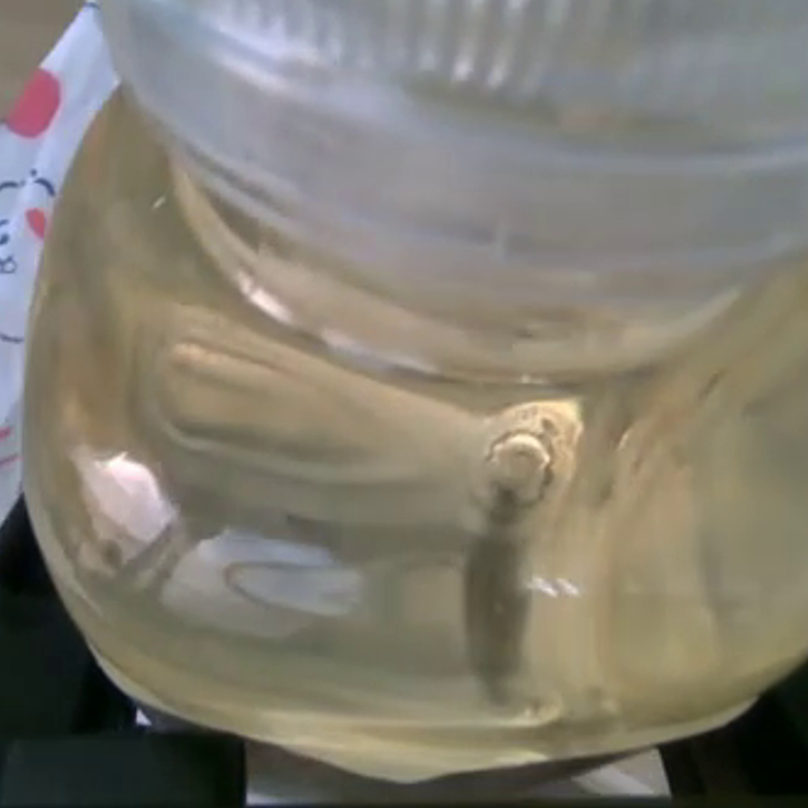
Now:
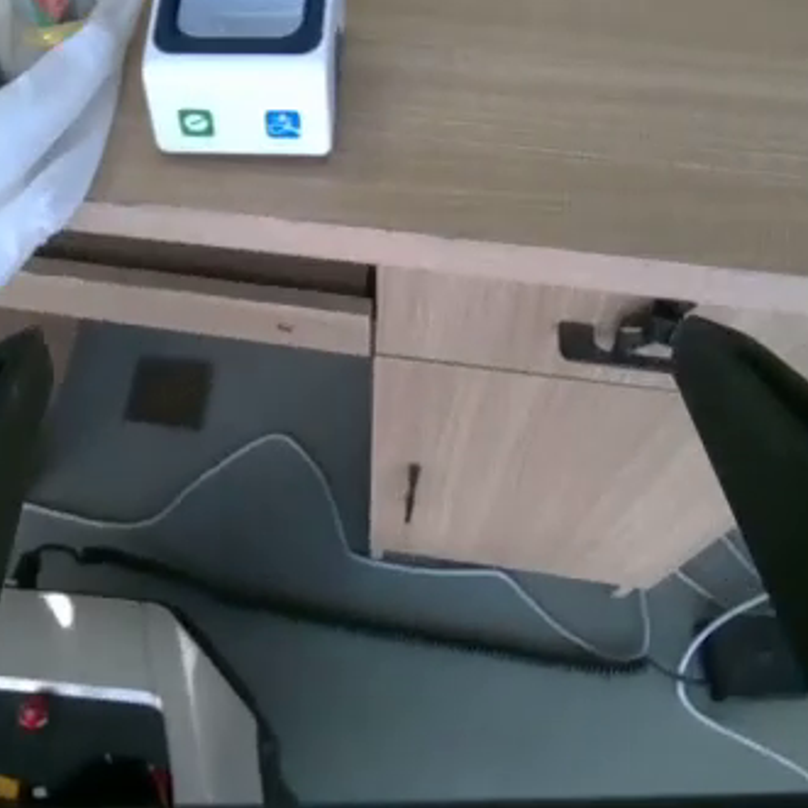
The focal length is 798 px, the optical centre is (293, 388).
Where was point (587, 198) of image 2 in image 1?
out of view
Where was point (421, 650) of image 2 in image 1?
out of view
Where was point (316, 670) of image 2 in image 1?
out of view
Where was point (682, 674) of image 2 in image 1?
out of view
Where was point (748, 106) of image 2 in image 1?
out of view
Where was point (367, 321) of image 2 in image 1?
out of view
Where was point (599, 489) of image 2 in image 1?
out of view
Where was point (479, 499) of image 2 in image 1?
out of view
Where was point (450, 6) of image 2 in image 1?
out of view
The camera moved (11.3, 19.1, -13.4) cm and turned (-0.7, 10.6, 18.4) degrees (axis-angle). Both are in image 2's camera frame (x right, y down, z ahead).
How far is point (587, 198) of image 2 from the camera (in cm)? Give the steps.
In image 1: out of view, so can't triangulate
Estimated depth: about 42.9 cm
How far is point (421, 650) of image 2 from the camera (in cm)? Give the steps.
In image 1: out of view, so can't triangulate
Estimated depth: about 99.1 cm
